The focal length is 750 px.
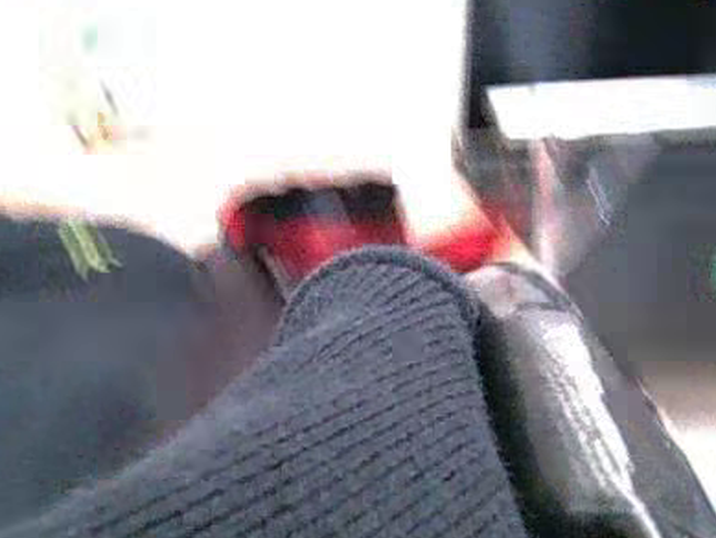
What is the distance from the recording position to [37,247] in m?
0.339

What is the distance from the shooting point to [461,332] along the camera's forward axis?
2.84 inches

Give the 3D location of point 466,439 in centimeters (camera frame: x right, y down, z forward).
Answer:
(0.9, 1.4, 6.2)

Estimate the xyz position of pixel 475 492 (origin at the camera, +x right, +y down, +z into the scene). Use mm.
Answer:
(10, 18, 60)

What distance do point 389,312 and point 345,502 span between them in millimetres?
19

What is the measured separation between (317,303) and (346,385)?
0.014 meters

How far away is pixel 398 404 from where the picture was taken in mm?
62

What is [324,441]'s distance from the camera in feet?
0.194

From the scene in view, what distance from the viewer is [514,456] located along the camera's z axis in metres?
0.064

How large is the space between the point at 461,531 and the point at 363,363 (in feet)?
0.052

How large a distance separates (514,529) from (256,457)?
0.072 ft

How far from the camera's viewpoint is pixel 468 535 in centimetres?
5.9

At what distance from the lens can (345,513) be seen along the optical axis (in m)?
0.059

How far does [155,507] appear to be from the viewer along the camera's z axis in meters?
0.062

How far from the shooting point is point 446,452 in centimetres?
6.0

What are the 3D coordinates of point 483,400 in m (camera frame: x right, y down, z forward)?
(0.011, 0.012, 0.066)
